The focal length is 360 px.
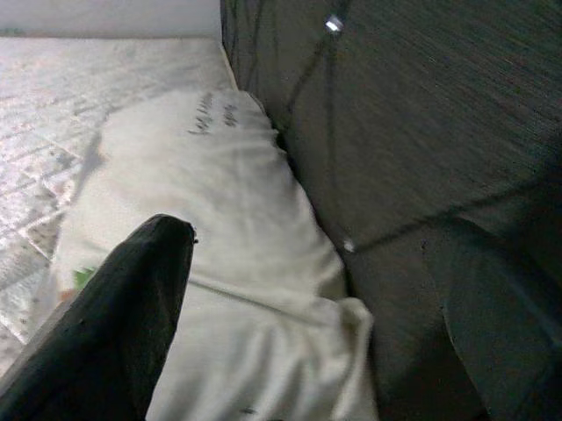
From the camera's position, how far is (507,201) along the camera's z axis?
0.583 ft

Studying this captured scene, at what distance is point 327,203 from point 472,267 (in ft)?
1.085

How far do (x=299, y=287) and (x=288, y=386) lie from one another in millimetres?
86

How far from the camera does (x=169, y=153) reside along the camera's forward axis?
0.452 m

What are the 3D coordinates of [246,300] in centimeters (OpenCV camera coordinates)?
(-3.2, 8.2, 32.1)

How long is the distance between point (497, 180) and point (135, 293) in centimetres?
18.0

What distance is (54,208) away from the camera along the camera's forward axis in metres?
0.616

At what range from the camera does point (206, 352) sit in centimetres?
30.9

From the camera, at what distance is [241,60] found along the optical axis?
2.930 ft

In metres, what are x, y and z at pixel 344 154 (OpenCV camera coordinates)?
(0.061, -0.052, 0.350)

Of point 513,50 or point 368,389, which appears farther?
point 368,389

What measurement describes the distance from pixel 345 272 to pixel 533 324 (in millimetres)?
319

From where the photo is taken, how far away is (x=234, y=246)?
353mm

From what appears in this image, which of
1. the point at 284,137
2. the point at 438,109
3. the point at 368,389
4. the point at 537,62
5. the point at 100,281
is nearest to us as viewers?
the point at 100,281

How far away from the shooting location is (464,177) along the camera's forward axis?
0.656 ft

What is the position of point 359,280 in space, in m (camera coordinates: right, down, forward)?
(0.075, 0.070, 0.347)

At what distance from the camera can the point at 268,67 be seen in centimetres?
63.2

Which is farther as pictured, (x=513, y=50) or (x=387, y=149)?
(x=387, y=149)

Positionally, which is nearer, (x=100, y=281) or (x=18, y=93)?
(x=100, y=281)

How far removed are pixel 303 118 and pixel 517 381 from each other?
1.390 ft

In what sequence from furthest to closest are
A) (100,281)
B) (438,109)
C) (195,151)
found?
1. (195,151)
2. (438,109)
3. (100,281)

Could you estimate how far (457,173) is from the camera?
0.205m

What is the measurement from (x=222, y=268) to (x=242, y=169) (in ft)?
0.496
